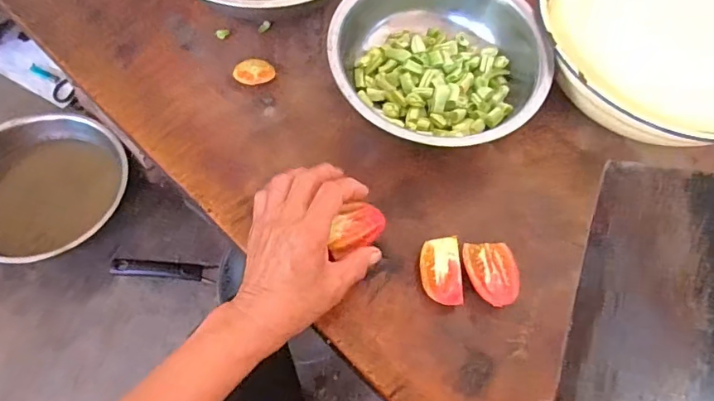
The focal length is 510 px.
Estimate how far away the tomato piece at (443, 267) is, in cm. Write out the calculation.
Endpoints: (438, 238), (445, 305)
Actual span ≈ 5.7 cm
Span in the image = sqrt((445 - 438)^2 + (305 - 238)^2) = 67 px
Depth = focal length * actual span / span in the image = 510 * 5.7 / 67 = 43.4 cm
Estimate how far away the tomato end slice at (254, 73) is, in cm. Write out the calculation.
Endpoints: (233, 77), (274, 67)
Actual span ≈ 4.3 cm
Span in the image = sqrt((274 - 233)^2 + (77 - 67)^2) = 42 px
Depth = focal length * actual span / span in the image = 510 * 4.3 / 42 = 52.2 cm
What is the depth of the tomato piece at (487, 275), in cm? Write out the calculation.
Endpoints: (497, 242), (497, 307)
Actual span ≈ 5.6 cm
Span in the image = 307 - 242 = 65 px
Depth = focal length * actual span / span in the image = 510 * 5.6 / 65 = 43.9 cm
